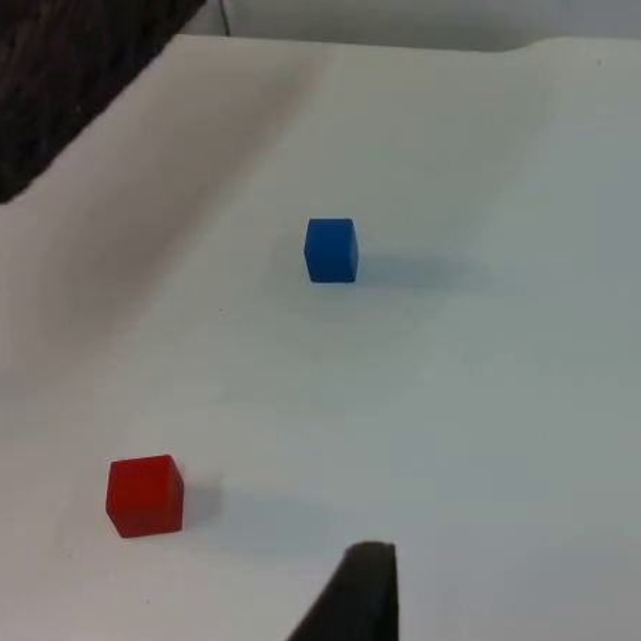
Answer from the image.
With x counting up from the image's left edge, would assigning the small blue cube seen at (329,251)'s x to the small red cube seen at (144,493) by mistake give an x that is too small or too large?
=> Too large.
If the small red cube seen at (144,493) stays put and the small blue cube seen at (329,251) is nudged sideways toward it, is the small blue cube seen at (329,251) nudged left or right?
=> Left.
